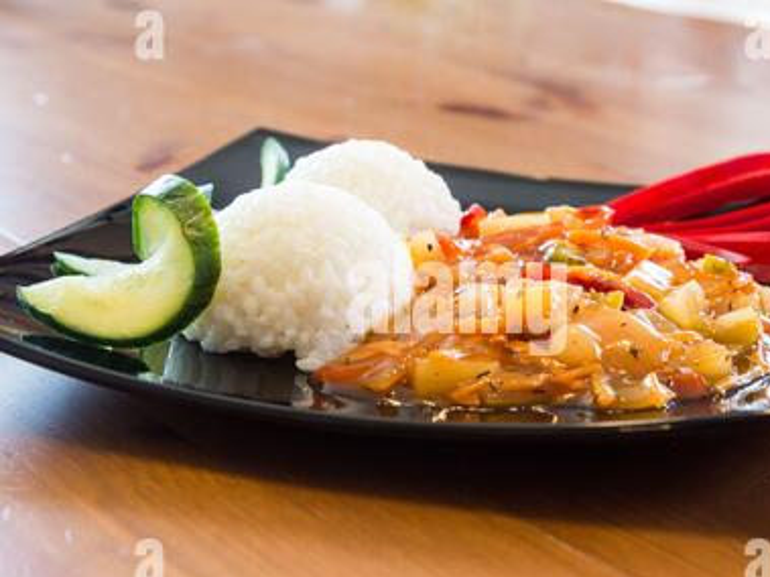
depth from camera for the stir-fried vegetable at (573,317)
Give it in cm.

That's 51.7 centimetres.

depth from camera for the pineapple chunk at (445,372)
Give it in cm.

That's 50.0 centimetres.

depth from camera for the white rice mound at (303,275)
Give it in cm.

That's 53.6 centimetres.

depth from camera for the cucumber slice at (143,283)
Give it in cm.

That's 51.6 centimetres.

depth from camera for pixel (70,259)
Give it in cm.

That's 56.6 centimetres.

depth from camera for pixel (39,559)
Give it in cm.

That's 46.4 centimetres.

